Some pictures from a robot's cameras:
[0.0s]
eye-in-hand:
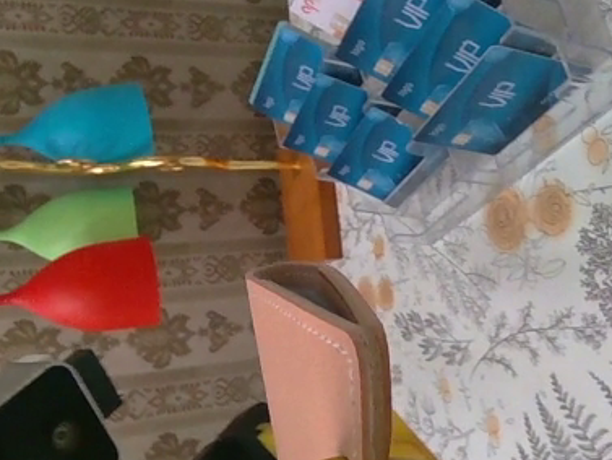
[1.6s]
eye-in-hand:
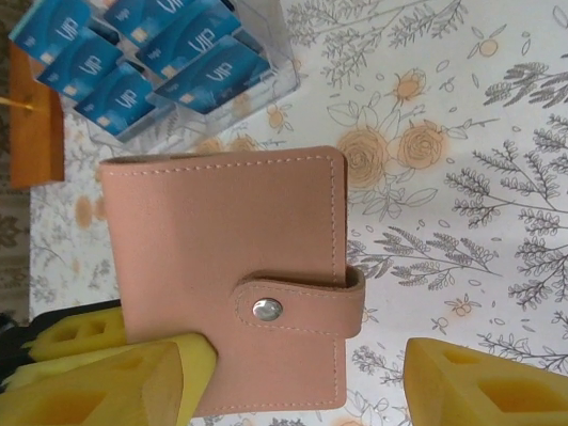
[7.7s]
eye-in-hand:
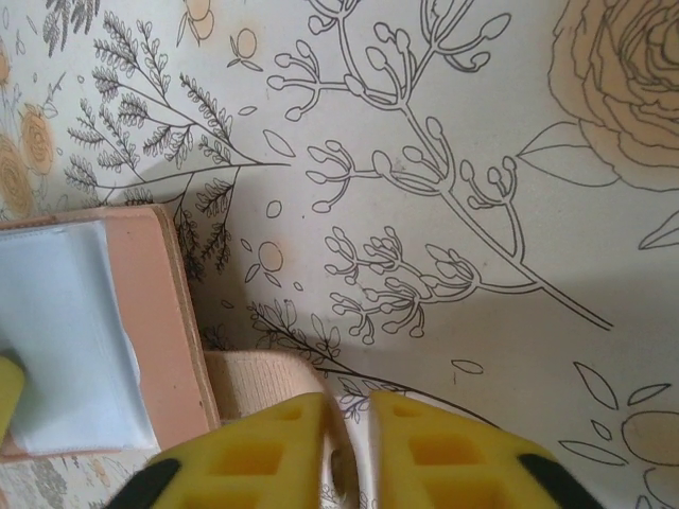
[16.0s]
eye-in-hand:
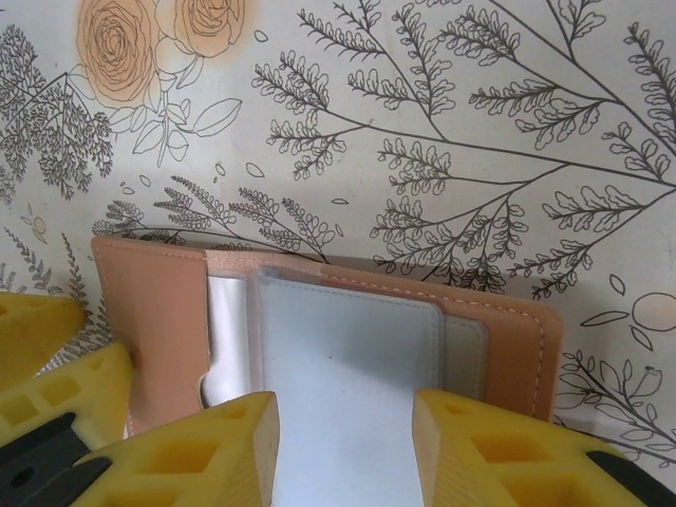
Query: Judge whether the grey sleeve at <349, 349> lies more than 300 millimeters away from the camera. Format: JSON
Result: {"answer": false}
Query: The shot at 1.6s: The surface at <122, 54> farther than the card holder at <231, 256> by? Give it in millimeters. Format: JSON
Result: {"answer_mm": 192}
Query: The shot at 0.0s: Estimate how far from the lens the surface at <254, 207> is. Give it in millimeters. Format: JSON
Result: {"answer_mm": 765}
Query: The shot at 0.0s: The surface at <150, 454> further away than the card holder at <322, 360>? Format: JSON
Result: {"answer": true}
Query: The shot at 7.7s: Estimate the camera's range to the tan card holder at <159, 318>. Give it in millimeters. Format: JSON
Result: {"answer_mm": 122}
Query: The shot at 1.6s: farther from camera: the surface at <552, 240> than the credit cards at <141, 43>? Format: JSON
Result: {"answer": false}
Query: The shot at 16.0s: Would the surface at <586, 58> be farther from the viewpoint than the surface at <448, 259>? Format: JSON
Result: {"answer": false}
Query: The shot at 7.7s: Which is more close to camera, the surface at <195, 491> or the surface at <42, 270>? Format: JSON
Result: {"answer": "surface at <195, 491>"}
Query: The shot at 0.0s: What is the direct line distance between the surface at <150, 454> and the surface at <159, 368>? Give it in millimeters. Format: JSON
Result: {"answer_mm": 93}
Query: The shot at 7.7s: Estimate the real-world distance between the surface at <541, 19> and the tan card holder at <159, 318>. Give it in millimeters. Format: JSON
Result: {"answer_mm": 117}
